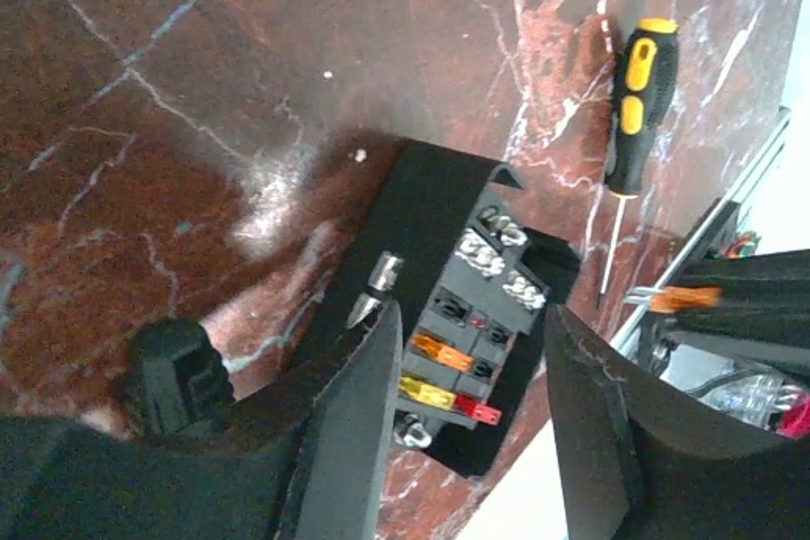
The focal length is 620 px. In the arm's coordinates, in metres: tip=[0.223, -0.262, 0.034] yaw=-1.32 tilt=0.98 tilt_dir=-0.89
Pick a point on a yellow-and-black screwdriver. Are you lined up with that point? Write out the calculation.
Yellow-and-black screwdriver: at (649, 61)
Where the gripper would land if lowered vertically: (406, 290)
Error right in the picture ~ 0.166 m
Error up in the picture ~ 0.024 m
Picture right, in the arm's axes = (cos(yaw), sin(yaw)) = (cos(-1.32), sin(-1.32)) = (0.248, -0.969)
Picture up, in the arm's axes = (-sin(yaw), cos(yaw)) = (0.969, 0.248)
Move = error right * picture right + error up * picture up = 0.166 * (0.248, -0.969) + 0.024 * (0.969, 0.248) = (0.064, -0.155) m
Target = tip + move = (0.223, -0.262) + (0.064, -0.155) = (0.287, -0.417) m
Distance to move = sqrt(0.064**2 + (-0.155)**2) = 0.168 m
Lined up (within 0.02 m)? 0.168 >= 0.02, so no
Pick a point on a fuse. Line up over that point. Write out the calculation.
Fuse: at (422, 392)
Where the gripper would land if lowered vertically: (406, 290)
Error right in the picture ~ 0.000 m
Error up in the picture ~ -0.034 m
Picture right, in the arm's axes = (cos(yaw), sin(yaw)) = (cos(-1.32), sin(-1.32)) = (0.248, -0.969)
Picture up, in the arm's axes = (-sin(yaw), cos(yaw)) = (0.969, 0.248)
Move = error right * picture right + error up * picture up = 0.000 * (0.248, -0.969) + (-0.034) * (0.969, 0.248) = (-0.033, -0.008) m
Target = tip + move = (0.223, -0.262) + (-0.033, -0.008) = (0.190, -0.270) m
Distance to move = sqrt((-0.033)**2 + (-0.008)**2) = 0.034 m
Lined up before moving (within 0.02 m)? 0.034 >= 0.02, so no
